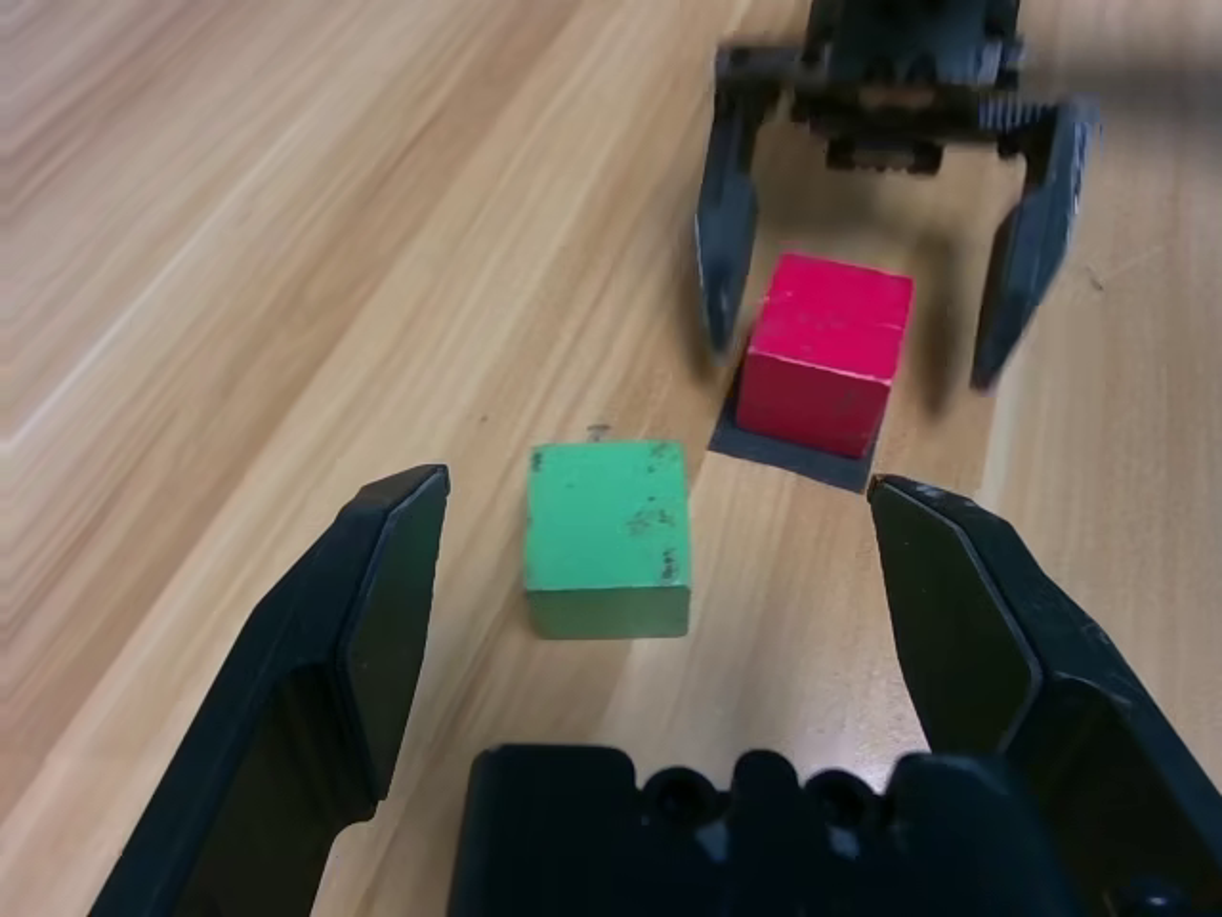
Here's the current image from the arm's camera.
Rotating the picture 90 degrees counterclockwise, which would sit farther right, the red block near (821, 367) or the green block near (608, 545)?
the green block
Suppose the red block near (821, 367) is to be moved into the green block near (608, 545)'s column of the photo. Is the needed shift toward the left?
yes
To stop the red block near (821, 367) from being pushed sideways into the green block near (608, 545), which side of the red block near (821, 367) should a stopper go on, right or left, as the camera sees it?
left
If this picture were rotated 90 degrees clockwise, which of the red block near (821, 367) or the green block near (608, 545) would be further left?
the green block
